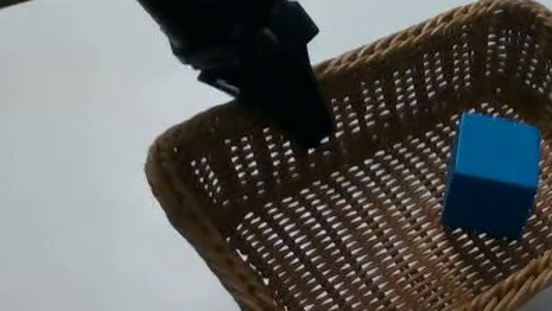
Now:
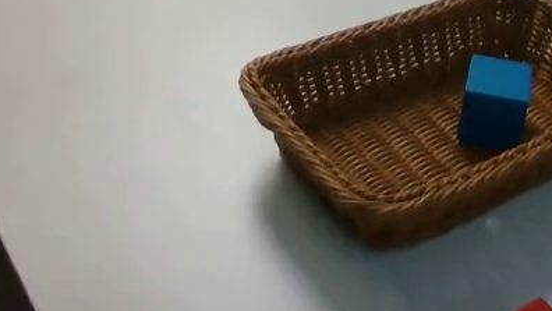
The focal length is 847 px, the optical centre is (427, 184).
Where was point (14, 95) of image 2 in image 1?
out of view
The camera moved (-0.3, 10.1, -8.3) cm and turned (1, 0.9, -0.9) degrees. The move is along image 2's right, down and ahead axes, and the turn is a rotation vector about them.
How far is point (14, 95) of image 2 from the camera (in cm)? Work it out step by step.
Match in image 1: out of view, so can't triangulate
Depth: about 67.9 cm
